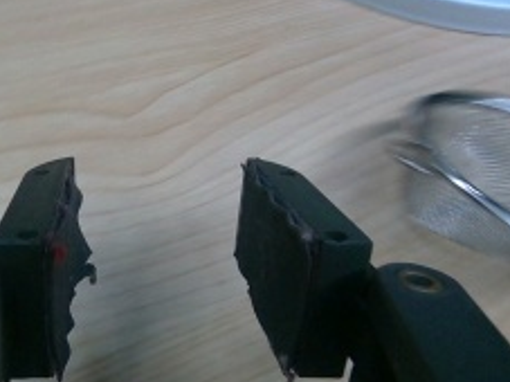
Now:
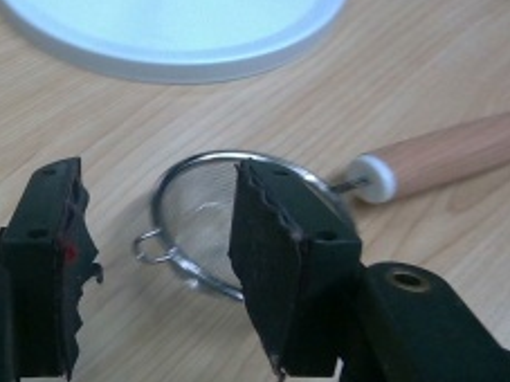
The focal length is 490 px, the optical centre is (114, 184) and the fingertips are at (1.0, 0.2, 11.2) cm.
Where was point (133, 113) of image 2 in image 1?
[368, 41]
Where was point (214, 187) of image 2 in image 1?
[474, 133]
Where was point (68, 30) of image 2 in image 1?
out of view
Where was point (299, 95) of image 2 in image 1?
out of view
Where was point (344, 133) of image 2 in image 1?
out of view
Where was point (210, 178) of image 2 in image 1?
[466, 122]
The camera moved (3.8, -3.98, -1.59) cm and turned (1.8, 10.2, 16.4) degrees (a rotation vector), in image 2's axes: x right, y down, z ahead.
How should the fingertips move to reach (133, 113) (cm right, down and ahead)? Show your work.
In image 1: (368, 41)
Lens distortion: small
Corrected for the turn = (368, 41) rotated by (-1.8, -10.2, -16.4) degrees = (221, 17)
Disparity in y = 17 − 113 = -96 px
Pixels from centre = 17 − 184 = -167 px
Depth = (focal length × move down − pixels from centre × move ahead) / disparity = (490 × (-3.98) − (-167) × (-1.59)) / (-96) = (-1950.2 − 265.53) / (-96) = -2215.73 / (-96) = 23.1 cm
Right of the camera = (x − centre x) × depth / focal length = (133 − 114) × 23.1 / 490 = 0.9 cm
Down from the camera = (y − centre y) × depth / focal length = (113 − 184) × 23.1 / 490 = -3.3 cm
Offset = (right, down, depth) − fingertips = (0.9, -3.3, 23.1) − (1.0, 0.2, 11.2) = (-0.1, -3.5, 11.9) cm
Between the fingers? no
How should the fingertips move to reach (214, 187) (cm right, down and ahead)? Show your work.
In image 1: (474, 133)
Lens distortion: small
Corrected for the turn = (474, 133) rotated by (-1.8, -10.2, -16.4) degrees = (331, 75)
Disparity in x = 331 − 214 = 117 px
Pixels from centre = 331 − 114 = 217 px
Depth = (focal length × move right − pixels from centre × move ahead) / disparity = (490 × 3.8 − 217 × (-1.59)) / 117 = (1862 − (-345.03)) / 117 = 2207.03 / 117 = 18.9 cm
Right of the camera = (x − centre x) × depth / focal length = (214 − 114) × 18.9 / 490 = 3.9 cm
Down from the camera = (y − centre y) × depth / focal length = (187 − 184) × 18.9 / 490 = 0.1 cm
Offset = (right, down, depth) − fingertips = (3.9, 0.1, 18.9) − (1.0, 0.2, 11.2) = (2.9, -0.1, 7.7) cm
Between the fingers? no
